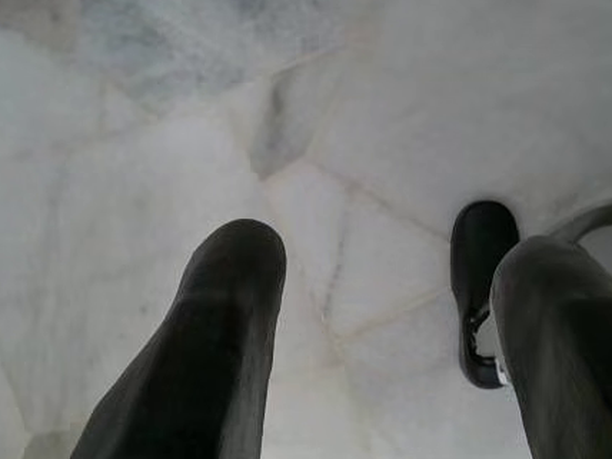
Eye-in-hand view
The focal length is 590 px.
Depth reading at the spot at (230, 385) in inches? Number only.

2.5

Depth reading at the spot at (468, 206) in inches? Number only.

23.5

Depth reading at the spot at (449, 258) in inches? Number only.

24.0

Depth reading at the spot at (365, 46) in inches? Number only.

23.4

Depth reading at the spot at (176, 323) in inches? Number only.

2.9

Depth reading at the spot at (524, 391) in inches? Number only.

3.5

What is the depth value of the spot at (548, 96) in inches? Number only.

22.4

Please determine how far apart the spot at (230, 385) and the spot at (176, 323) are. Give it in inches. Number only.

0.5

